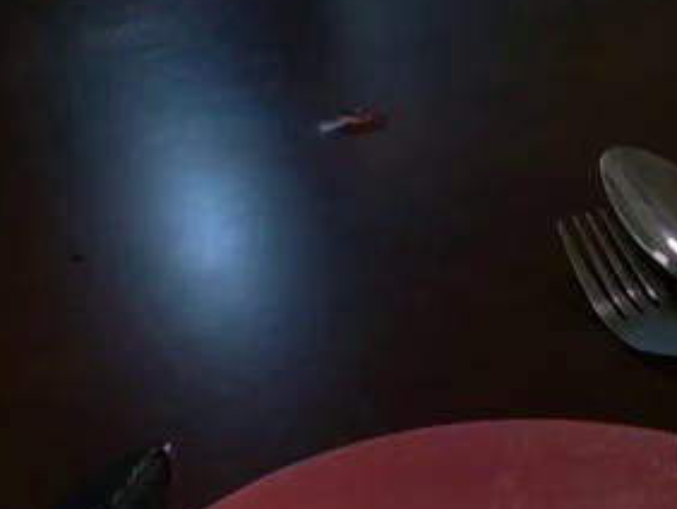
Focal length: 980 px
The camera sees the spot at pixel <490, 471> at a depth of 214 mm.
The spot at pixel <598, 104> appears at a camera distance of 400 mm.
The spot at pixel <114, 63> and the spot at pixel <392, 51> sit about 131 mm from each other.
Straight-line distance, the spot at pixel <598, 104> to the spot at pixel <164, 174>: 174 mm.
